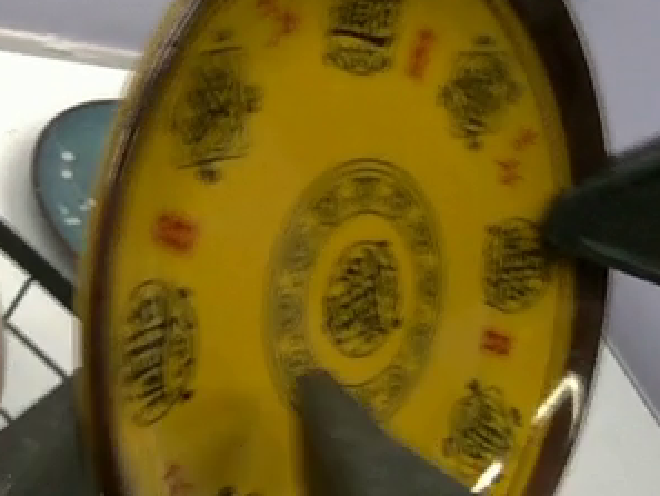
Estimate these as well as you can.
Query: depth of the point at (x=447, y=136)
Options: 4.2 centimetres | 19.1 centimetres | 40.6 centimetres | 9.0 centimetres
Result: 19.1 centimetres
Query: Which of the point at (x=647, y=372) and the point at (x=143, y=363) is at the front, depth-wise?
Options: the point at (x=647, y=372) | the point at (x=143, y=363)
Result: the point at (x=143, y=363)
Query: Compute the depth of the point at (x=45, y=159) in camera coordinates.
Options: 87.6 centimetres | 59.2 centimetres
Result: 59.2 centimetres
Query: From the camera, how far is the point at (x=27, y=296)?
Options: 52.9 centimetres | 34.3 centimetres
Result: 52.9 centimetres
Query: What's the depth to the point at (x=121, y=56)?
Options: 445.1 centimetres | 136.7 centimetres | 75.7 centimetres | 246.6 centimetres
Result: 75.7 centimetres
Query: Check: the point at (x=116, y=181) nearer than 6.2 centimetres to camera?
Options: No | Yes
Result: No
